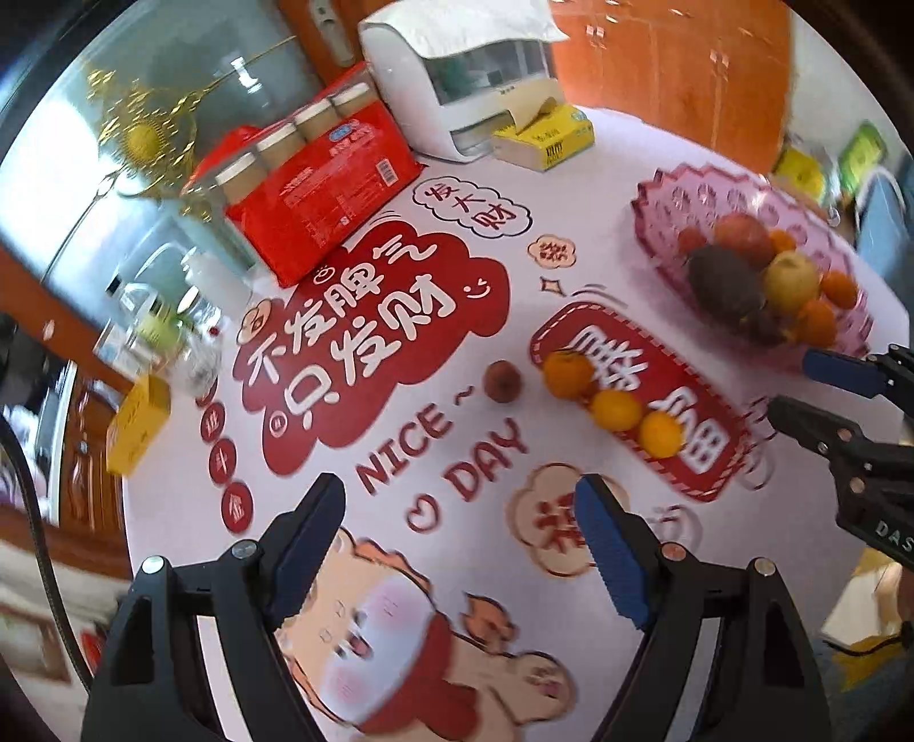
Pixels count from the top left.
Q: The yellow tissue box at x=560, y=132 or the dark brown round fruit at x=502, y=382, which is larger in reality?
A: yellow tissue box
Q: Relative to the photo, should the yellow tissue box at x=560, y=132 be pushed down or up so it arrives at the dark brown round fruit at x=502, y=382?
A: down
